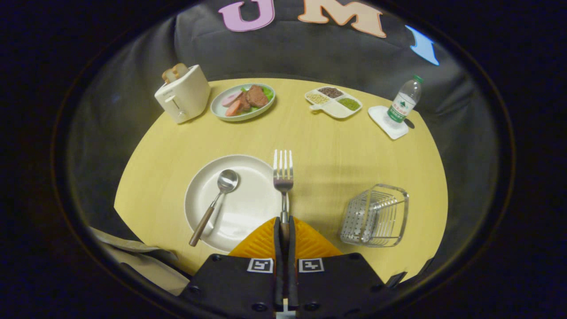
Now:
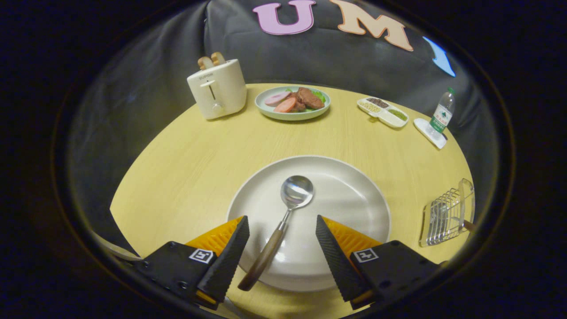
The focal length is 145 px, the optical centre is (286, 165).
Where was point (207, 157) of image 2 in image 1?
[177, 157]
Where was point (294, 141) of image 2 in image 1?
[235, 140]
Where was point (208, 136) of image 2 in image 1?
[178, 139]
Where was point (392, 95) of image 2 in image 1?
[357, 81]
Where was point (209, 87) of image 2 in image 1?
[172, 100]
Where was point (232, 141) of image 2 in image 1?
[193, 142]
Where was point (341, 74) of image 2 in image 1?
[301, 64]
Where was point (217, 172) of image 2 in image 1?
[183, 169]
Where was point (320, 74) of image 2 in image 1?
[282, 65]
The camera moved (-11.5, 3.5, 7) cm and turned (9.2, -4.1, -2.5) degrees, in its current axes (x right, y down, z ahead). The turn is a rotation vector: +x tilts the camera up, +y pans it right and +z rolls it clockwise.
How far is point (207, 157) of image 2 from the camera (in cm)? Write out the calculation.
Match in image 1: (177, 157)
Lens distortion: too large to triangulate
Estimated depth ≈ 27.6 cm
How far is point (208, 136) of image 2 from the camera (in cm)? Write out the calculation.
Match in image 1: (178, 139)
Lens distortion: too large to triangulate
Estimated depth ≈ 32.2 cm
